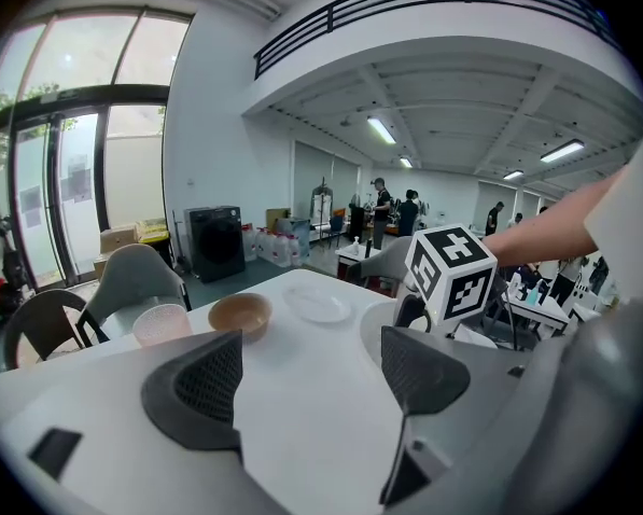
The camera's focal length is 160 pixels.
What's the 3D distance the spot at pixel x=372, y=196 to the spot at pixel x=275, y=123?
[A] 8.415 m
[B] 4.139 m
B
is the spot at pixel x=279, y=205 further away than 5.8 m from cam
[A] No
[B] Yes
A
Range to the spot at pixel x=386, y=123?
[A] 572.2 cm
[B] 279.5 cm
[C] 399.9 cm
B
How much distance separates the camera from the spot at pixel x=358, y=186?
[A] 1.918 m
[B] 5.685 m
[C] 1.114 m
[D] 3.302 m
B
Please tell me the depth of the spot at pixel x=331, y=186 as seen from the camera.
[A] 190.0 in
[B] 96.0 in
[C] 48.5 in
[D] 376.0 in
A
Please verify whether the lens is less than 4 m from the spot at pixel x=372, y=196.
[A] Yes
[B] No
B
